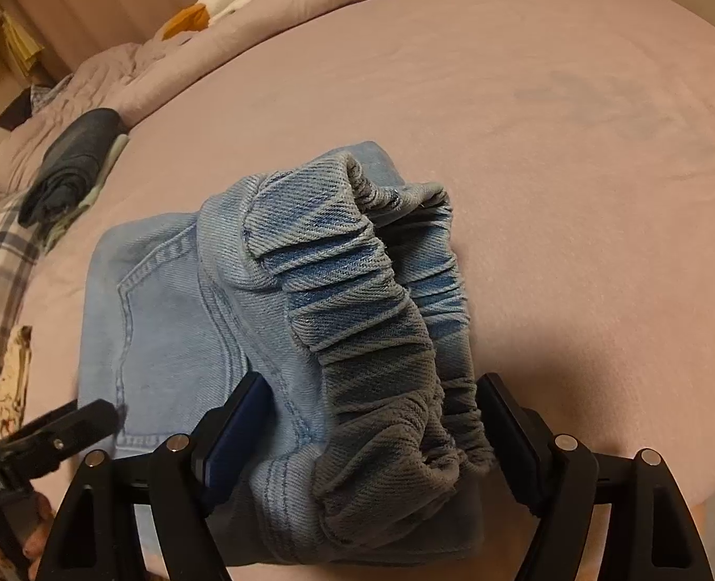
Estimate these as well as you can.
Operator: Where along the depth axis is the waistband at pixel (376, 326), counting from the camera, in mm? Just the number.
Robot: 81
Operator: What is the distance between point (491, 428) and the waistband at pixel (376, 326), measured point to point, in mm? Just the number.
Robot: 48
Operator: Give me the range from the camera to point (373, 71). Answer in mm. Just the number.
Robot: 228
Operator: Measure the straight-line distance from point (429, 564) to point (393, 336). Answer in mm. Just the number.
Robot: 80
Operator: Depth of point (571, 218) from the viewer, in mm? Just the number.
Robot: 115
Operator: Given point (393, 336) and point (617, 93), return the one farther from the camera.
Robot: point (617, 93)
